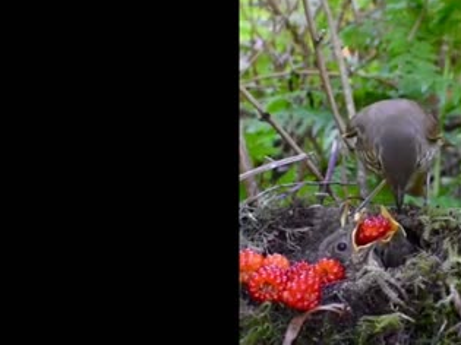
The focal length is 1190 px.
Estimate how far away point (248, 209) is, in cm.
63.9
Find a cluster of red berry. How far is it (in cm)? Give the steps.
Location: (287, 278)
Edge pixels: (239, 274), (343, 278)
Size in the image = √((343 - 239)² + (278 - 274)²) = 104 px
True size ≈ 5.2 cm
Depth = focal length · true size / size in the image = 1190 · 5.2 / 104 = 59.5 cm
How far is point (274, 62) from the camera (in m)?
1.046
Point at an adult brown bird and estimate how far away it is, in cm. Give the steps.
Location: (397, 145)
Edge pixels: (382, 101), (425, 202)
Size in the image = √((425 - 382)² + (202 - 101)²) = 110 px
True size ≈ 6.5 cm
Depth = focal length · true size / size in the image = 1190 · 6.5 / 110 = 70.3 cm
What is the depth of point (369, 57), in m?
0.975
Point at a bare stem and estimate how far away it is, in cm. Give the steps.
Location: (280, 130)
Edge pixels: (239, 85), (322, 179)
Size in the image = √((322 - 239)² + (179 - 85)²) = 125 px
True size ≈ 8.3 cm
Depth = focal length · true size / size in the image = 1190 · 8.3 / 125 = 79.0 cm
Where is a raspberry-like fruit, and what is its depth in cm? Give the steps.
Location: (302, 290)
Edge pixels: (299, 310), (305, 268)
Size in the image = √((305 - 299)² + (310 - 268)²) = 42 px
True size ≈ 2.1 cm
Depth = focal length · true size / size in the image = 1190 · 2.1 / 42 = 59.5 cm
